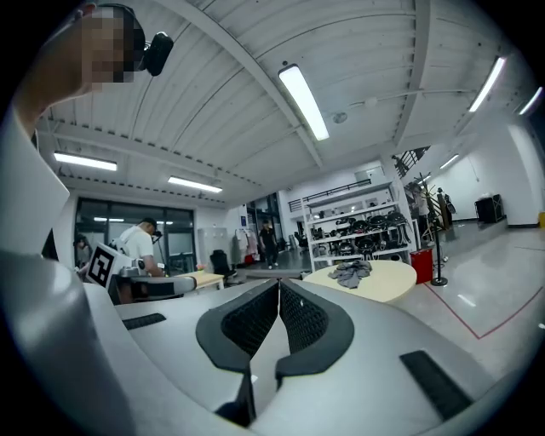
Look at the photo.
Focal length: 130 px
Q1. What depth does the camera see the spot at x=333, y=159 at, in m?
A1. Its depth is about 2.92m.

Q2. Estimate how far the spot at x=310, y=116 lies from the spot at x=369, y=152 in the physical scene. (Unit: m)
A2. roughly 2.13m

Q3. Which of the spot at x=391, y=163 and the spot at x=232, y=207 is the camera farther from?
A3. It's the spot at x=232, y=207.

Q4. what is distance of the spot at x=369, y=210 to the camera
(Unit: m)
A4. Estimated at 2.07m.

